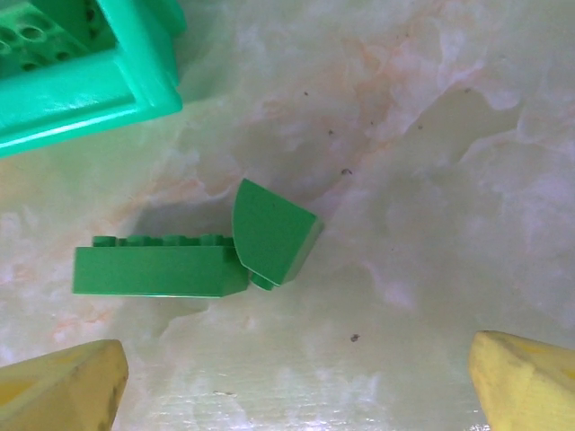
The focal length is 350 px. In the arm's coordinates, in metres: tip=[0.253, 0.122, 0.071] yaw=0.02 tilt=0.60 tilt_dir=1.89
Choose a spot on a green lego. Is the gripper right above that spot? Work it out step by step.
Green lego: at (276, 233)
Where the gripper would land: (323, 318)
Error right in the picture ≈ -0.012 m
Error up in the picture ≈ 0.034 m
Picture right, in the arm's axes = (cos(yaw), sin(yaw)) = (cos(0.02), sin(0.02)) = (1.000, 0.020)
Picture up, in the arm's axes = (-sin(yaw), cos(yaw)) = (-0.020, 1.000)
Move = error right × picture right + error up × picture up = -0.012 × (1.000, 0.020) + 0.034 × (-0.020, 1.000) = (-0.013, 0.034) m
Target = tip + move = (0.253, 0.122) + (-0.013, 0.034) = (0.240, 0.156) m
Length of the move = √((-0.013)² + 0.034²) = 0.036 m
Lined up (within 0.02 m)? 0.036 ≥ 0.02, so no
